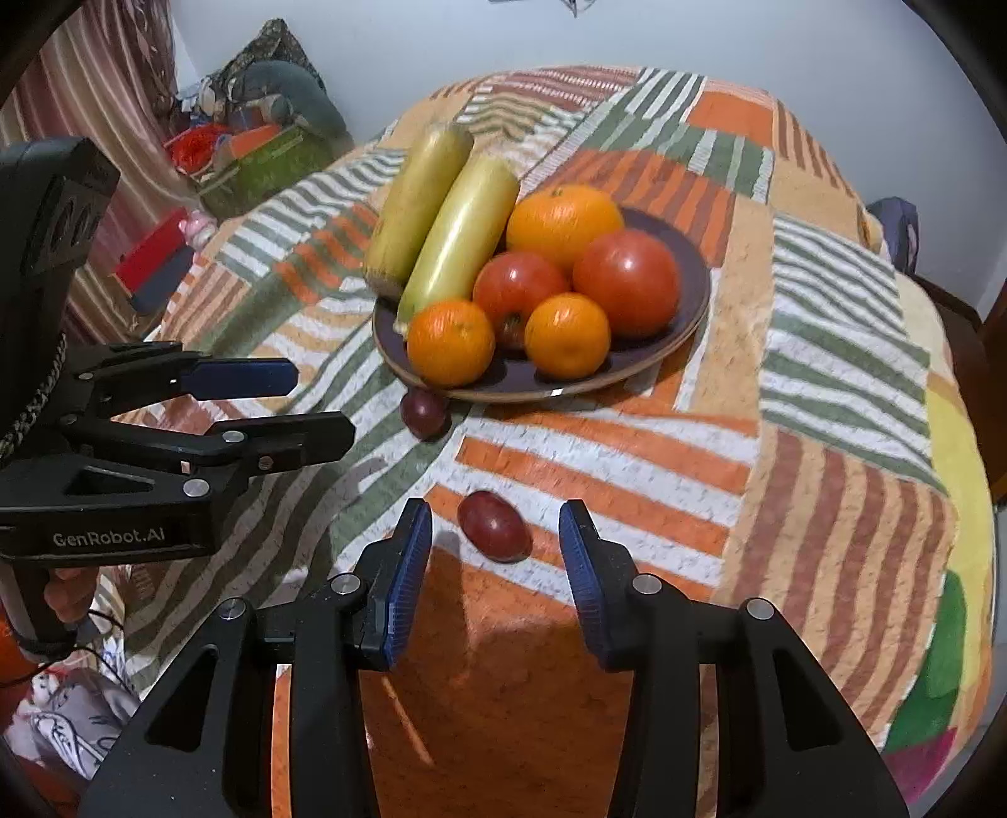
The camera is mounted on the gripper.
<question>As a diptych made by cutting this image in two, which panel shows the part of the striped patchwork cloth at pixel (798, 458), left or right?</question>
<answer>right</answer>
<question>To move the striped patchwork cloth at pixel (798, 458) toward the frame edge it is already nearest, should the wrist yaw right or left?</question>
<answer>left</answer>
